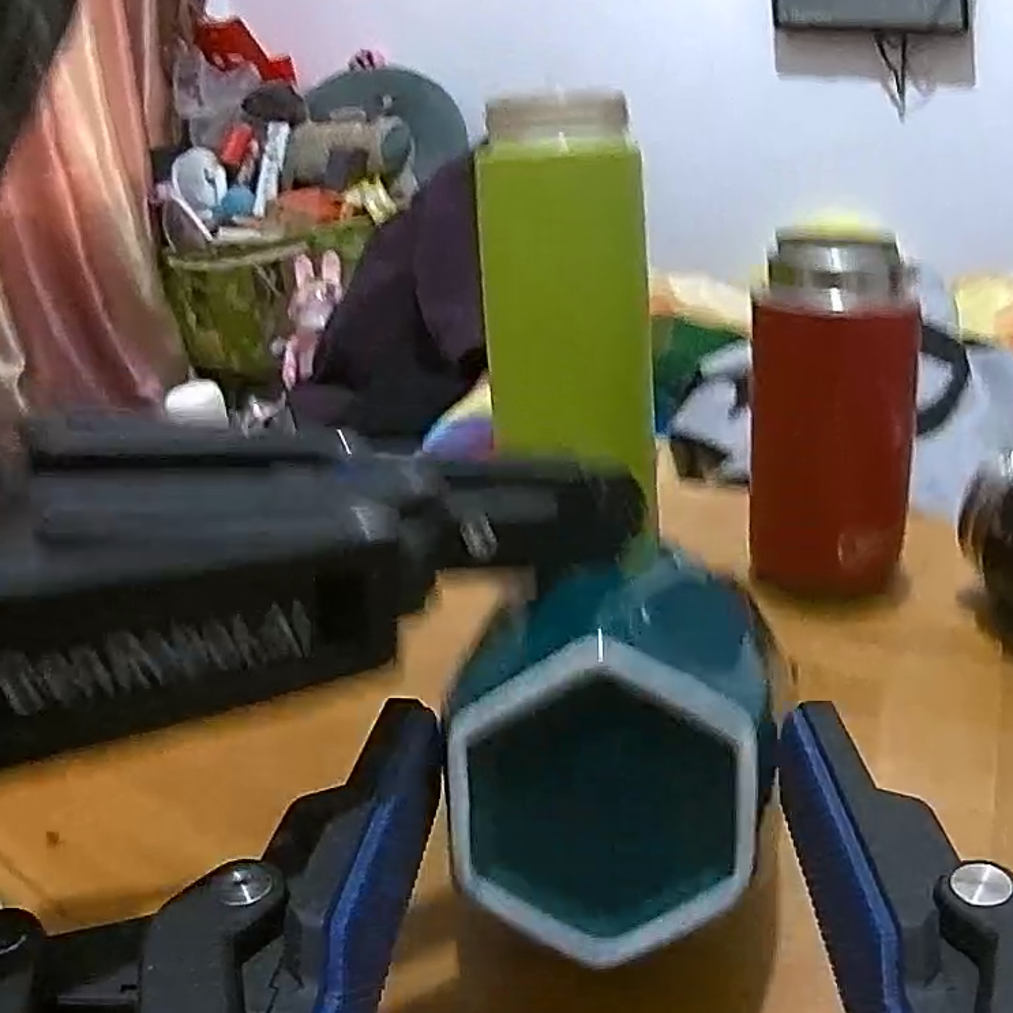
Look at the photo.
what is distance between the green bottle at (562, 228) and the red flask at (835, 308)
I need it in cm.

Somewhere around 9.6 centimetres.

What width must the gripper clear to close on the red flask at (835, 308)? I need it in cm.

5.8 centimetres, roughly.

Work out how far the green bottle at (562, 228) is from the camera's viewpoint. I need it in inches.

That's 11.0 inches.

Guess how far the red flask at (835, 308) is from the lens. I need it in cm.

The depth is 26.1 centimetres.

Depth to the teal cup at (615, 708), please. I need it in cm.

Roughly 10.7 centimetres.

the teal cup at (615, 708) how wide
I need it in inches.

Around 1.7 inches, I'd say.

